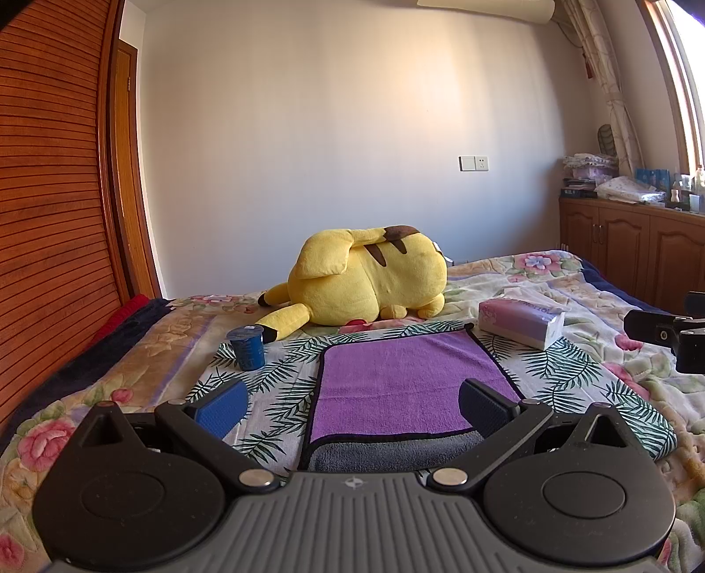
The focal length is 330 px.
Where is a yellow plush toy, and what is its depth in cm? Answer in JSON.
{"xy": [366, 282], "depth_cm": 75.2}
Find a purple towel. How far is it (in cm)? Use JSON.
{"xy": [397, 384], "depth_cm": 46.9}
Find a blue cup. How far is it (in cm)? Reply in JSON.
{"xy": [249, 348], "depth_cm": 54.3}
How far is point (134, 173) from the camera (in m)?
1.472
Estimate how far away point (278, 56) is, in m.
1.404
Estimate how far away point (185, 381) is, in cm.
54.7
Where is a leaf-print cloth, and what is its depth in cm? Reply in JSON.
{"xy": [282, 388], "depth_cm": 49.7}
